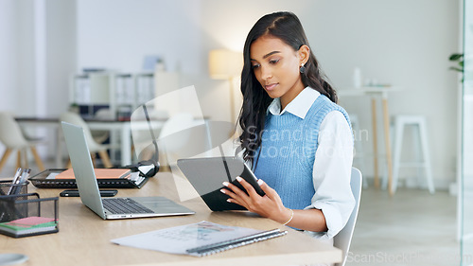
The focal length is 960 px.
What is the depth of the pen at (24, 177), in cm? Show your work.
Edge pixels: (27, 168), (22, 183)
True size across the view ≈ 5.1 cm
Apparent size = √((27 - 22)² + (183 - 168)²) = 16 px
Distance = focal length × true size / apparent size = 960 × 5.1 / 16 = 306.0 cm
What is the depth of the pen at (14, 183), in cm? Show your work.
Edge pixels: (21, 167), (10, 195)
True size across the view ≈ 9.5 cm
Apparent size = √((21 - 10)² + (195 - 167)²) = 30 px
Distance = focal length × true size / apparent size = 960 × 9.5 / 30 = 304.0 cm
